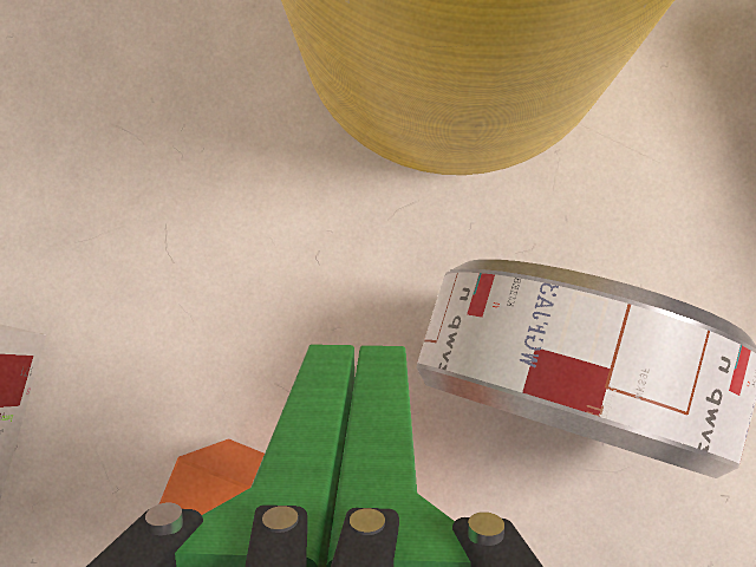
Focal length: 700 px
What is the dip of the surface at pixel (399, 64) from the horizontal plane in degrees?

89

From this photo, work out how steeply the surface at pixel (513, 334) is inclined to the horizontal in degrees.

34

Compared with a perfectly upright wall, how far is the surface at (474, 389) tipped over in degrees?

32

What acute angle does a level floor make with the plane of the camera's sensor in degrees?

8

